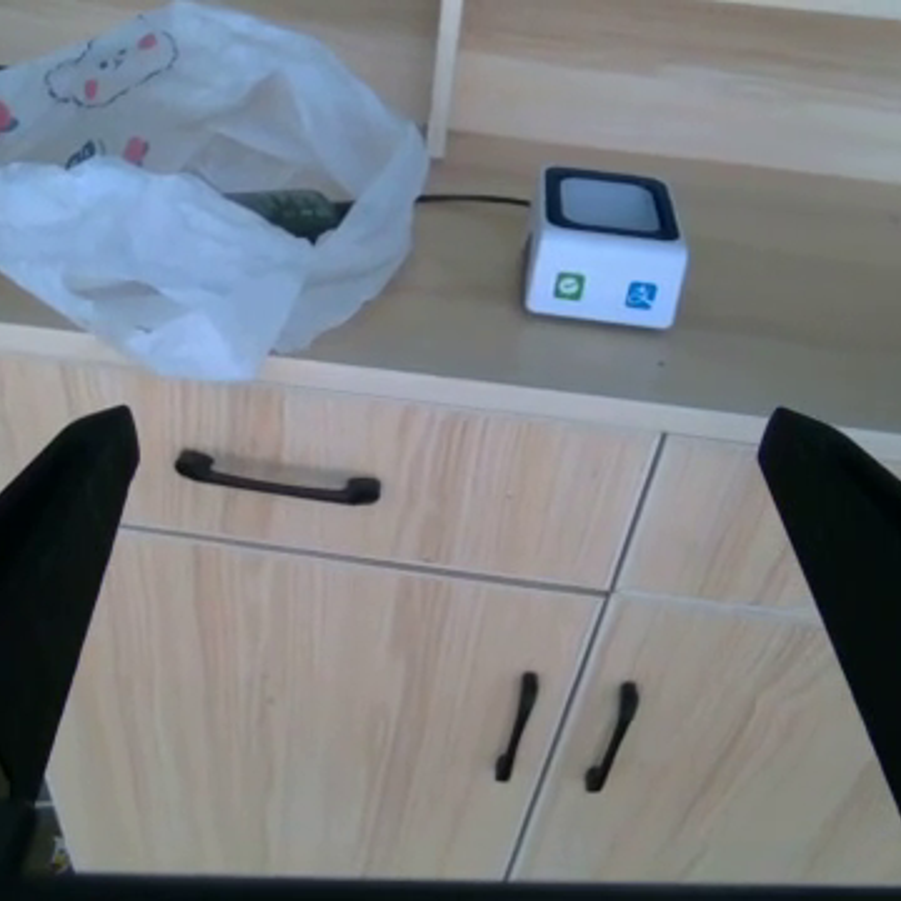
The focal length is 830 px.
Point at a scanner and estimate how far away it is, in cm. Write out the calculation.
Position in the image: (611, 244)
Opposite edges: (530, 238), (686, 258)
Apparent size = √((686 - 530)² + (258 - 238)²) = 157 px
True size ≈ 9.3 cm
Distance from the camera = focal length × true size / apparent size = 830 × 9.3 / 157 = 49.2 cm
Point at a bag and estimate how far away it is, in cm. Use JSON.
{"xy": [183, 186], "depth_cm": 41.6}
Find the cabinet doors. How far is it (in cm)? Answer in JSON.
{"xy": [559, 727], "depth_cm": 63.0}
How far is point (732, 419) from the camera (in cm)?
45.4
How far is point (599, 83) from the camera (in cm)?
78.6
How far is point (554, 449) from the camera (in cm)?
47.8
